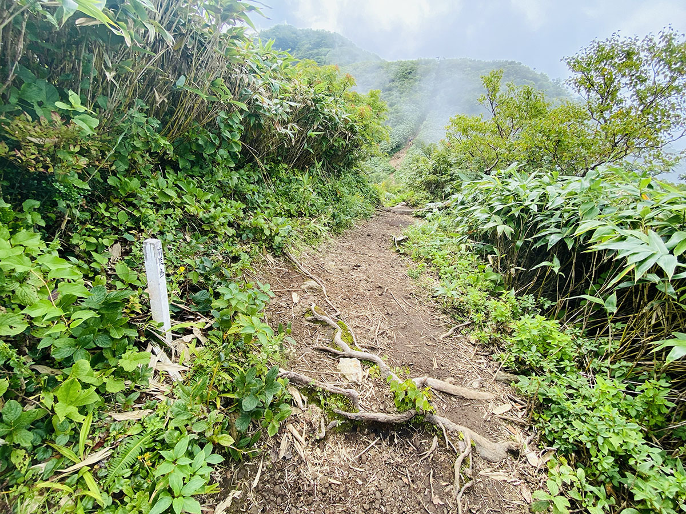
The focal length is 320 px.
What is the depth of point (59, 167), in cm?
110.4
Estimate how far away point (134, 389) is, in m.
1.01
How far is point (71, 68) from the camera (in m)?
1.18
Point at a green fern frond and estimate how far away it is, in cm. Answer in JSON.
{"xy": [127, 455], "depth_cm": 87.0}
